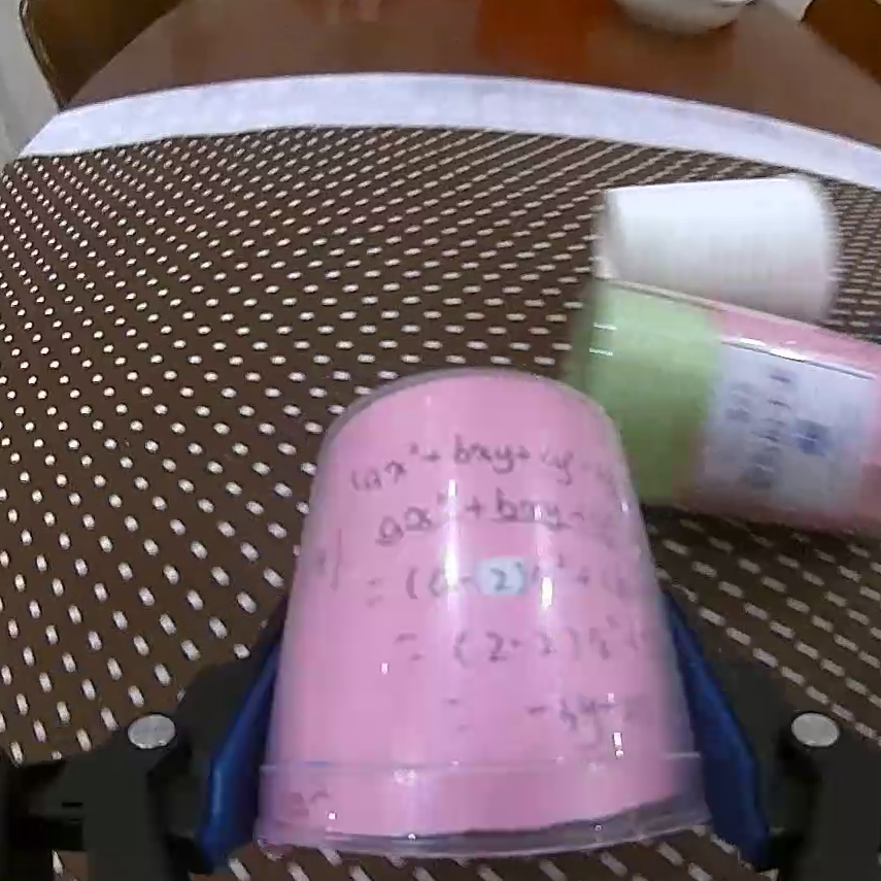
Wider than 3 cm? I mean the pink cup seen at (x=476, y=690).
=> Yes.
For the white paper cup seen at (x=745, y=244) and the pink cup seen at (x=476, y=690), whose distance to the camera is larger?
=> The white paper cup.
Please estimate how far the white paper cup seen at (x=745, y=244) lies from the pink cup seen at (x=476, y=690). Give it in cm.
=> 20.5 cm.
